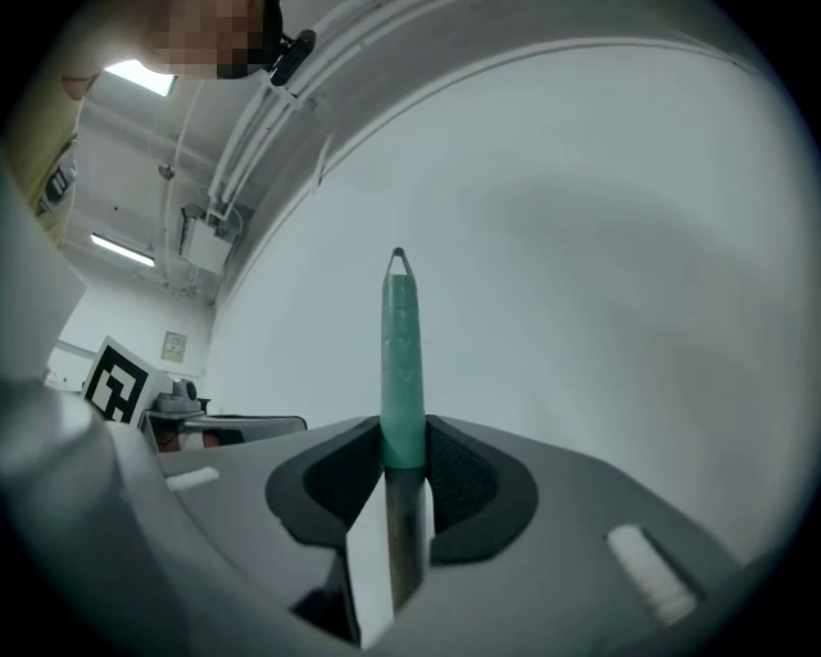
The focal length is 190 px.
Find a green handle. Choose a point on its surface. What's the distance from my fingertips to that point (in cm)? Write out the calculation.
Where the fingertips would meet: pixel (395, 415), depth ≈ 10.7 cm
Green handle: pixel (403, 402), depth ≈ 9.4 cm
Forward = object depth - fingertip depth = 9.4 - 10.7 = -1.3 cm
Right of the fingertips ≈ 0.5 cm
Down from the fingertips ≈ -1.3 cm
Distance = √(forward² + right² + down²) = √((-1.3)² + 0.5² + (-1.3)²) = 1.9 cm
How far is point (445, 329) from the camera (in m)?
0.21
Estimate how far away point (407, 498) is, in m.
0.08
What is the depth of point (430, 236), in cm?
25.1
